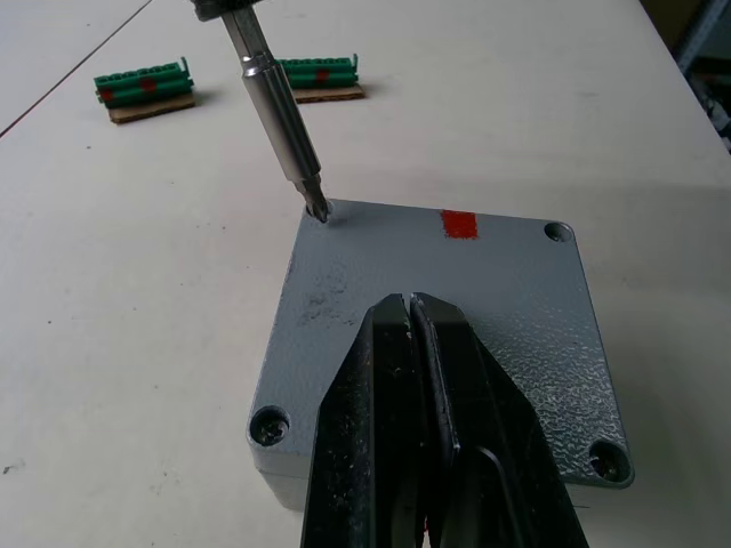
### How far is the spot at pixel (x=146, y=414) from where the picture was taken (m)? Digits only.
0.143

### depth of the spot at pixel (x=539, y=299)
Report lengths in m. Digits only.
0.113

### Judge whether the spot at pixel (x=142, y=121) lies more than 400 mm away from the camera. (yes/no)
No.

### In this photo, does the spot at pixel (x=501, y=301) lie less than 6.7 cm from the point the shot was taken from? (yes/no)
No.

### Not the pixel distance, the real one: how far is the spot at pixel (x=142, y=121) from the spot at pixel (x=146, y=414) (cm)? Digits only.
16.6

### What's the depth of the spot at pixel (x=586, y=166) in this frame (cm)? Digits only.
23.6

